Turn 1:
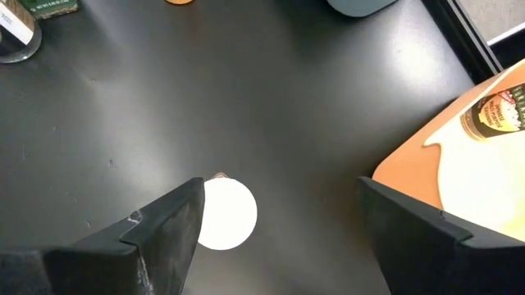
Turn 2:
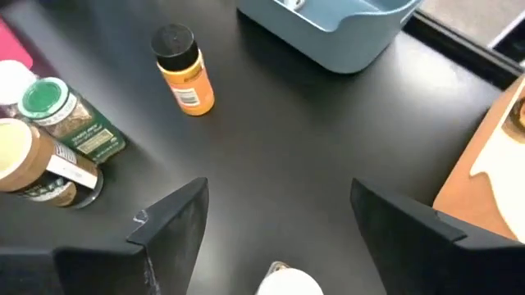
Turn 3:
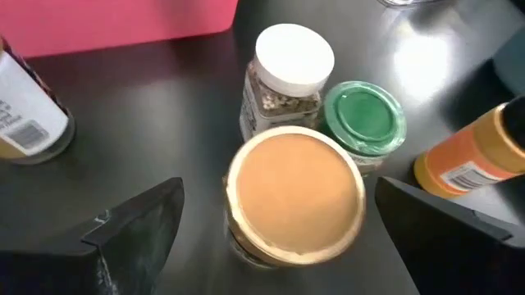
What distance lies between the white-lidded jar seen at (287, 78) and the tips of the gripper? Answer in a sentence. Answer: I estimate 6.3 cm.
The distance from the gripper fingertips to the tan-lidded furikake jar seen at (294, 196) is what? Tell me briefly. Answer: About 0.4 cm straight-line.
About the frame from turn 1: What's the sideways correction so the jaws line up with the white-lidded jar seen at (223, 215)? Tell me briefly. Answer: Just about 3.5 cm left.
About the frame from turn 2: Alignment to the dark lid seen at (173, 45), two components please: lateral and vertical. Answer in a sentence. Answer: Move 9.6 cm left and 5.6 cm up.
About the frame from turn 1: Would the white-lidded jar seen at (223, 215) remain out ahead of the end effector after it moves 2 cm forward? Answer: yes
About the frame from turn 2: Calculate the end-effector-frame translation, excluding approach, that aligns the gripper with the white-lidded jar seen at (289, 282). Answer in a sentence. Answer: Slide 0.8 cm right and 9.2 cm down.
